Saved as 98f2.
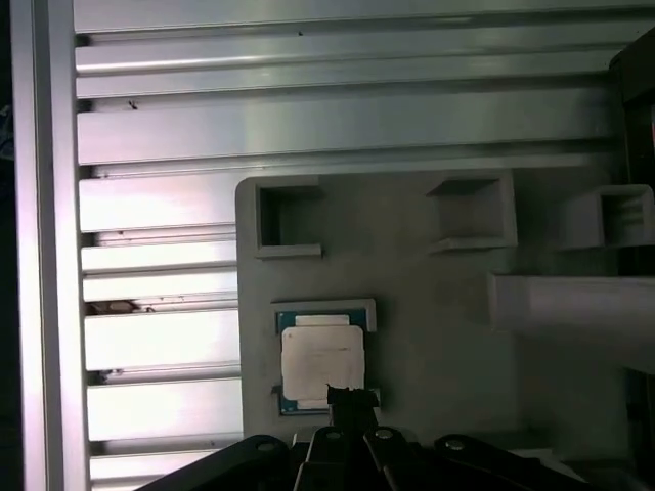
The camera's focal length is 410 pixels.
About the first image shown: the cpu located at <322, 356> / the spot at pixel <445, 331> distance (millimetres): 71
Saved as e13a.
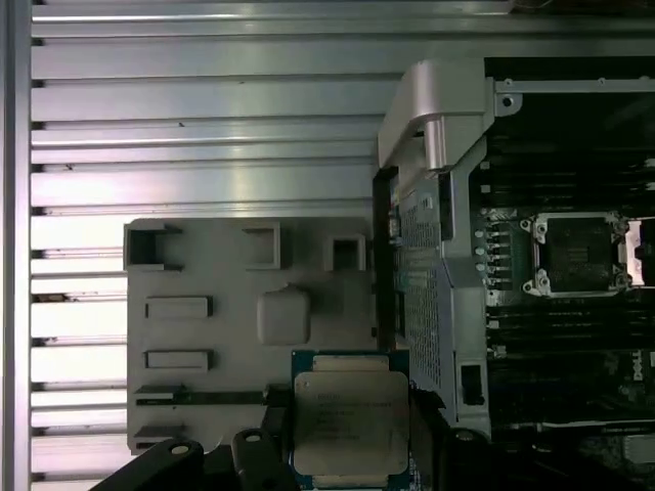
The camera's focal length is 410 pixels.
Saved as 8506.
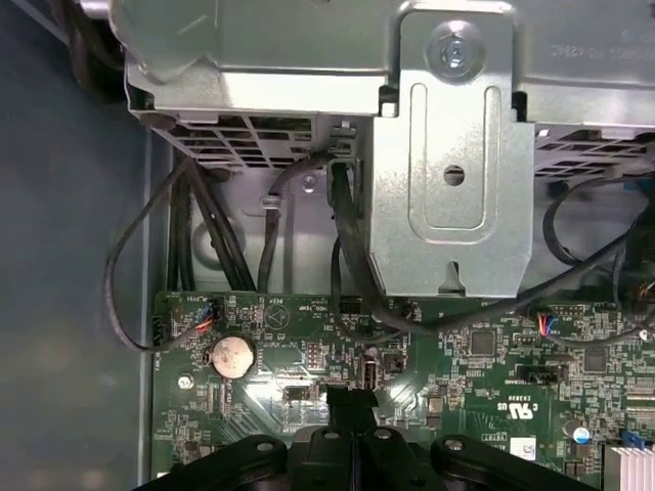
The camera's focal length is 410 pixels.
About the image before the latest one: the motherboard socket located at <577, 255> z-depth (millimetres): 357
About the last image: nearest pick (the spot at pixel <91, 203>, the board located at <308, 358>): spot at pixel <91, 203>
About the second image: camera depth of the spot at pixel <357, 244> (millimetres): 337
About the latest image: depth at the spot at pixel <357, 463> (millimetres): 108
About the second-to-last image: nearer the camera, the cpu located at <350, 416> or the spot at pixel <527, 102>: cpu located at <350, 416>
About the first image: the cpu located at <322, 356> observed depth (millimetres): 212
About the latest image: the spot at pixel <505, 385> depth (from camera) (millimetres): 203
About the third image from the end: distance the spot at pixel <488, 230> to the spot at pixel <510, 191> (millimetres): 26
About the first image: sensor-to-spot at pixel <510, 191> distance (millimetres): 193
